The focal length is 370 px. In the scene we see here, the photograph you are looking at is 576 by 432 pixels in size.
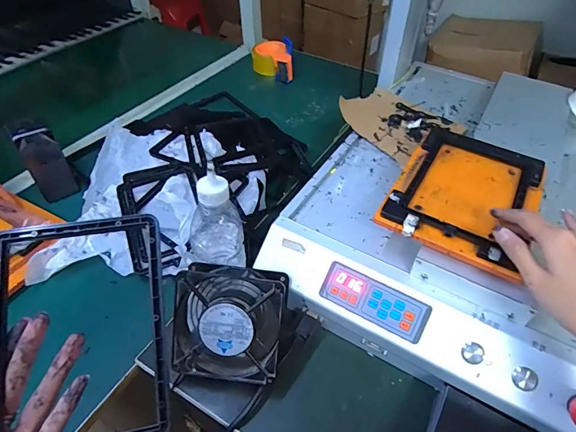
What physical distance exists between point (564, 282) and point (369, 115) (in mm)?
395

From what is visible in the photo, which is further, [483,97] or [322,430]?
[483,97]

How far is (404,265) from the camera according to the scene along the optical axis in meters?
0.409

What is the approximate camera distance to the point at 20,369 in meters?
0.275

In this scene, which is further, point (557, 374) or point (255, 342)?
point (255, 342)

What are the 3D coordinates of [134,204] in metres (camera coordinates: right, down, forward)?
(-0.244, -0.019, 0.612)

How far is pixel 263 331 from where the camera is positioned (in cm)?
45.3

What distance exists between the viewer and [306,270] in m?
0.433

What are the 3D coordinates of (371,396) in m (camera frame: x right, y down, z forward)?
(0.097, 0.208, 0.425)

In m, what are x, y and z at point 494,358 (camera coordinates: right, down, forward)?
(0.203, 0.140, 0.354)

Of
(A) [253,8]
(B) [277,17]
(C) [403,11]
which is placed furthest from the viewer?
(B) [277,17]

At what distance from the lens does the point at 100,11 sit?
1.364m

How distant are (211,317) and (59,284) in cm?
27.4

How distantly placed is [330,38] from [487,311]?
194.6cm

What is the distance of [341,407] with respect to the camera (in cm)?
42.2

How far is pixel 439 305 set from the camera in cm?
38.1

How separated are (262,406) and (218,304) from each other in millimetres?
128

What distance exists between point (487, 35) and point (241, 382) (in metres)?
1.832

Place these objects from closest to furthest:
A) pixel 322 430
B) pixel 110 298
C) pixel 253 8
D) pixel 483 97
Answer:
pixel 322 430 < pixel 110 298 < pixel 483 97 < pixel 253 8

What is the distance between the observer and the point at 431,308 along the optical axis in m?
0.380

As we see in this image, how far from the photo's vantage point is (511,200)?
40.3 cm

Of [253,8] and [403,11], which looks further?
[253,8]

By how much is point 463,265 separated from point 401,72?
46.6 cm
